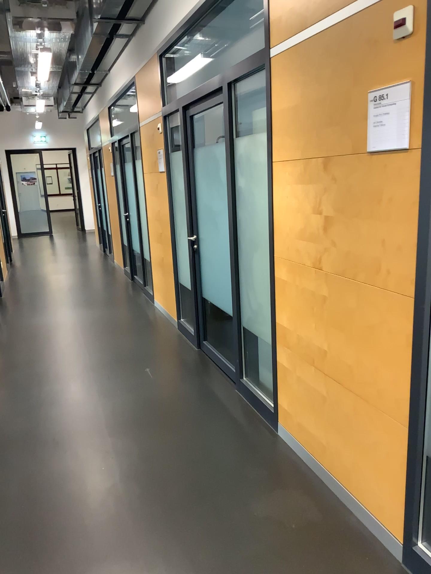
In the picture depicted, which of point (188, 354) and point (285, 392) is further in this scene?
point (188, 354)

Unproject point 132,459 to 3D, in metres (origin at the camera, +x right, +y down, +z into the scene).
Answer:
(-0.45, 0.98, 2.61)

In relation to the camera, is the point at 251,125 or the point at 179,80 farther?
the point at 179,80

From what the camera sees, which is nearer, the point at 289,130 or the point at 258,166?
the point at 289,130

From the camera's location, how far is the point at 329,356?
86.3 inches

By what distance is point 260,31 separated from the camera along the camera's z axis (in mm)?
2453

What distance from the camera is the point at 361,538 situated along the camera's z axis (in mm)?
2006

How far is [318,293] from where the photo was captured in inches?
87.7

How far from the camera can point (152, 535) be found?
6.77 feet

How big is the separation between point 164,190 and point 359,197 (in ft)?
10.2

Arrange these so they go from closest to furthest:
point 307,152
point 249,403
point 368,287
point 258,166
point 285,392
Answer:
point 368,287 < point 307,152 < point 285,392 < point 258,166 < point 249,403

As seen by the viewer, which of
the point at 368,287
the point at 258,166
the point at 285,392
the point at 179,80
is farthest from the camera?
the point at 179,80

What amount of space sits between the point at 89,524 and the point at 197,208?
248 cm

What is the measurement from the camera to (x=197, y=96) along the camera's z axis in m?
3.49

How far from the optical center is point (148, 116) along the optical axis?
186 inches

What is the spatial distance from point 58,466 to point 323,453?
55.2 inches

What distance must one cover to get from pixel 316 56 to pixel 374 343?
122 cm

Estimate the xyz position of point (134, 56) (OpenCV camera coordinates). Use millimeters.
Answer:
(-808, -2276, 4828)

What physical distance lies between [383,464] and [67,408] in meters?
2.13

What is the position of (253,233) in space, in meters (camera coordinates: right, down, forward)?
(0.24, -0.29, 2.94)

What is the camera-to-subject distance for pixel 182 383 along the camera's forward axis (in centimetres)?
354

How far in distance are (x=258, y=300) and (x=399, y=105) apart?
1.65 meters

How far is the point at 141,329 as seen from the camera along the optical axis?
4723mm
